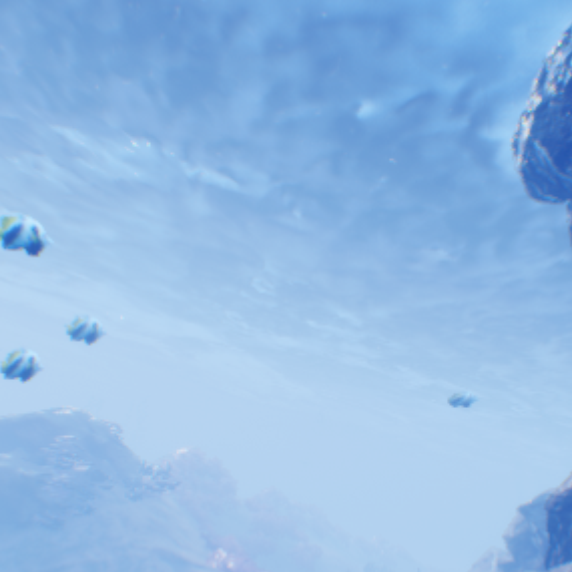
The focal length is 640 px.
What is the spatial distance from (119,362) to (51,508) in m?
59.6

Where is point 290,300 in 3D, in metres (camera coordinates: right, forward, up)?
(0.34, 32.63, -0.92)

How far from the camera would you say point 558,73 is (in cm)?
804

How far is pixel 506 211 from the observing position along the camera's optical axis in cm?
1807

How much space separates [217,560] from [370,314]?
14.9 metres

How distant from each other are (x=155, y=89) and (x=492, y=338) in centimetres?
1887

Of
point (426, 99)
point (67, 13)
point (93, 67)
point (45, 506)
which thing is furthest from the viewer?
point (45, 506)

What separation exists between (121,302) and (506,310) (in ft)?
88.2

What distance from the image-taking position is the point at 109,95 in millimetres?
18735

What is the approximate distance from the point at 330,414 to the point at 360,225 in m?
56.6

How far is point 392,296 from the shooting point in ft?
90.9

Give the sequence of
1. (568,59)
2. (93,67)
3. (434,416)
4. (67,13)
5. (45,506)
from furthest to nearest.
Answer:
(434,416) > (45,506) > (93,67) > (67,13) > (568,59)

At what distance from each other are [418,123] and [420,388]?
3286 centimetres

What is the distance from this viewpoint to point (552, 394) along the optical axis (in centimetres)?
3672

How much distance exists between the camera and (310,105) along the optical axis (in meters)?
16.3

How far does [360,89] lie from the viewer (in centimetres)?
1507

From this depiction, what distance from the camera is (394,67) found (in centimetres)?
1403

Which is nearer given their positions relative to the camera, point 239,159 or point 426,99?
point 426,99

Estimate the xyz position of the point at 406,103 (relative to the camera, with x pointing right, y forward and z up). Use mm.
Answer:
(2764, 15004, 3907)

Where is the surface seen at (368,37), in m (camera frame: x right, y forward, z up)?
(1.70, 13.46, 4.68)

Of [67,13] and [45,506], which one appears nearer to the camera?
[67,13]

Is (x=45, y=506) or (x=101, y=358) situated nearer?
(x=45, y=506)

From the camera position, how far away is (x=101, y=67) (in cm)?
1755
